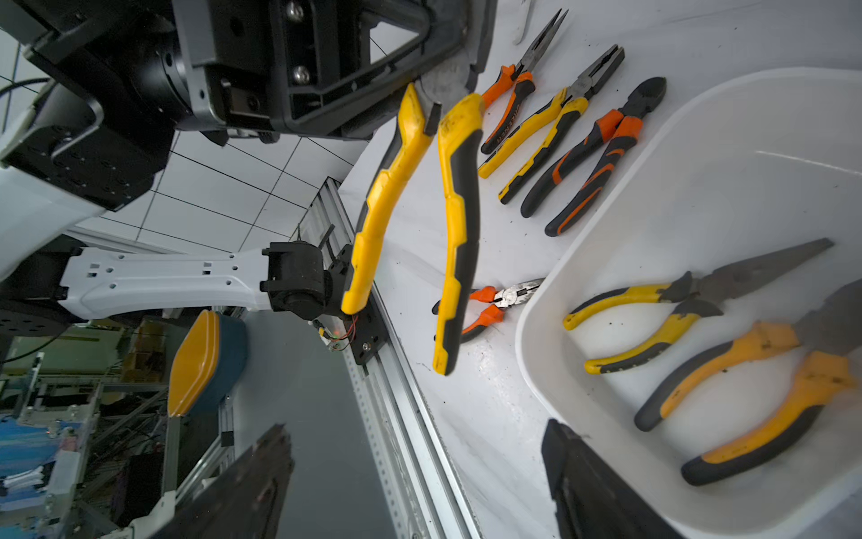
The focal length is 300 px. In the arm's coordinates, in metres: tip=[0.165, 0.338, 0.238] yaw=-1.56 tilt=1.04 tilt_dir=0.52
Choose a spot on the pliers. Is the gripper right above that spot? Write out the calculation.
Pliers: at (516, 75)
Where the gripper would land: (586, 418)
Offset right in the image ≈ -0.009 m
Offset up in the image ≈ 0.374 m
Image right, in the arm's axes = (cos(yaw), sin(yaw)) = (cos(-1.56), sin(-1.56)) = (0.011, -1.000)
Image up, in the arm's axes = (-sin(yaw), cos(yaw)) = (1.000, 0.011)
Move = offset right × image right + offset up × image up = -0.009 × (0.011, -1.000) + 0.374 × (1.000, 0.011) = (0.374, 0.013) m
Target = tip + move = (0.165, 0.338) + (0.374, 0.013) = (0.539, 0.351) m
Length of the move = √(0.374² + 0.013²) = 0.374 m
Lined up (within 0.02 m)? 0.374 ≥ 0.02, so no
